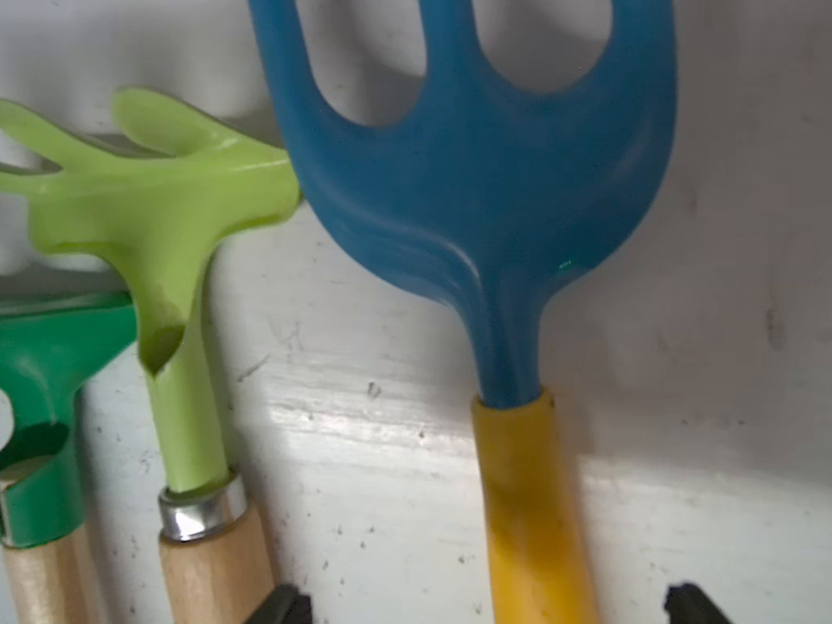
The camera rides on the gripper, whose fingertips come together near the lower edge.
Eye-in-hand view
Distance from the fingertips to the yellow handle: 22 millimeters.
